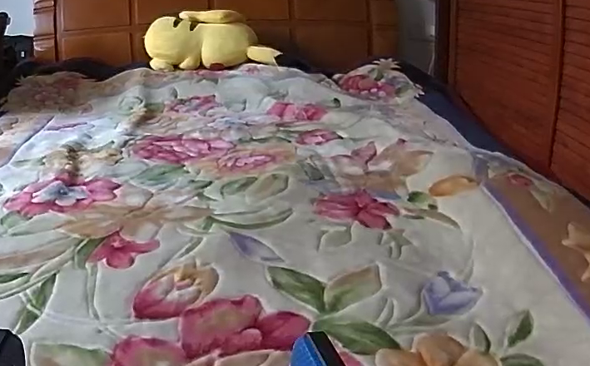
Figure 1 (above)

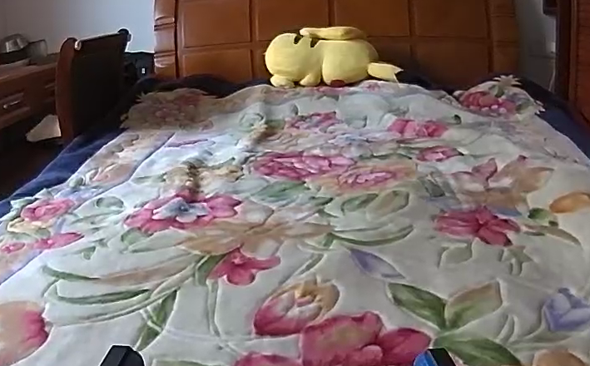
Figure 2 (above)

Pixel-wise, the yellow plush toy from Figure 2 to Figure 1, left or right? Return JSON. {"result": "left"}
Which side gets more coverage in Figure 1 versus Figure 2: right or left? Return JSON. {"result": "right"}
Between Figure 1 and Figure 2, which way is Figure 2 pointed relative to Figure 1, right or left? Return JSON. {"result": "left"}
